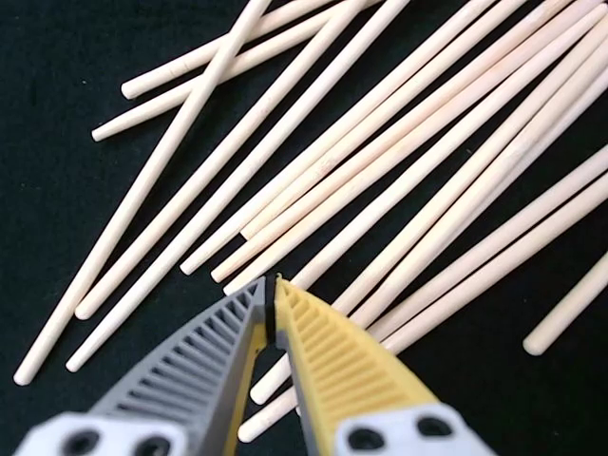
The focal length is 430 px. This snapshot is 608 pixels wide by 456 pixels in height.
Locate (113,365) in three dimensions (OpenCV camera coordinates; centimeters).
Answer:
(-6.1, 4.8, 14.7)

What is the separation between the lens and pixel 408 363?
0.433 ft

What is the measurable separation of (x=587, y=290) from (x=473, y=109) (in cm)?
6.3

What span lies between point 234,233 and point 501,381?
0.304 ft

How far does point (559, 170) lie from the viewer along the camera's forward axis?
5.25 inches

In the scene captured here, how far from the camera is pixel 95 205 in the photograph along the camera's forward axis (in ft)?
0.511

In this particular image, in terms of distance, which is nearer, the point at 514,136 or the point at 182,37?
the point at 514,136

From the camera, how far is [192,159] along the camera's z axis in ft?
0.498

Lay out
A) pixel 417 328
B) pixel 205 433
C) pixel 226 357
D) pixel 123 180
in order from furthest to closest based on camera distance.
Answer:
pixel 123 180 > pixel 417 328 > pixel 226 357 > pixel 205 433

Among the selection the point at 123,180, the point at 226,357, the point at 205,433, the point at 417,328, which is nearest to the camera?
the point at 205,433

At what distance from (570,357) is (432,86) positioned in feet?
0.302

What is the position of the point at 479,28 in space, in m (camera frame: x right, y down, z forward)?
(0.060, -0.062, 0.140)

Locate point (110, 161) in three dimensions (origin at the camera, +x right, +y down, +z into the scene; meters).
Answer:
(-0.066, -0.022, 0.157)

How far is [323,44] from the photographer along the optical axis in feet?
0.468

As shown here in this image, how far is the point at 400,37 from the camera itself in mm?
147

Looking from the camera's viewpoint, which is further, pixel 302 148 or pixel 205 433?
pixel 302 148

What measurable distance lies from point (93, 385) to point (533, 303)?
14.3 centimetres

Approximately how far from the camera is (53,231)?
157mm

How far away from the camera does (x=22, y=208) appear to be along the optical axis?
0.526ft

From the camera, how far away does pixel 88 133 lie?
0.160 m

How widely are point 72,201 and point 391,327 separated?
0.120m

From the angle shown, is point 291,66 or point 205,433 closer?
point 205,433

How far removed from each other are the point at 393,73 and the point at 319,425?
0.110 m
